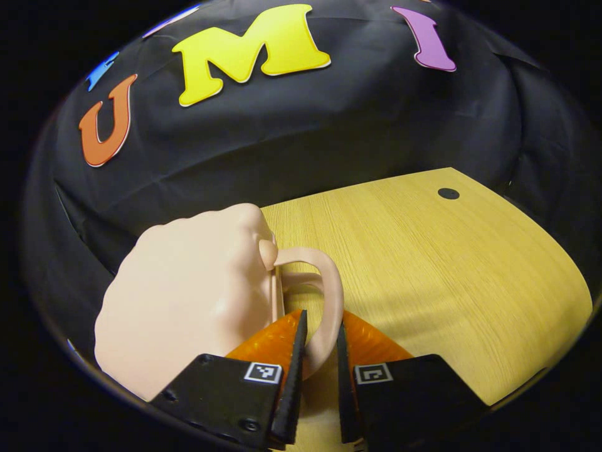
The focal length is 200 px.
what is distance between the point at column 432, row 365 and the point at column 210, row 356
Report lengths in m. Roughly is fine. Just about 0.10 m.
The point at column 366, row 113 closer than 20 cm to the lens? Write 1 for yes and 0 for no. 0
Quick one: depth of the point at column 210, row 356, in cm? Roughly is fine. The point at column 210, row 356 sits about 7 cm away.
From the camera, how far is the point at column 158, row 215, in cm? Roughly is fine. Close to 47 cm.
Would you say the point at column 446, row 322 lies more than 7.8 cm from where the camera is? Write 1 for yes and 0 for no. 1
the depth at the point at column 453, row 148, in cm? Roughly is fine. About 40 cm.
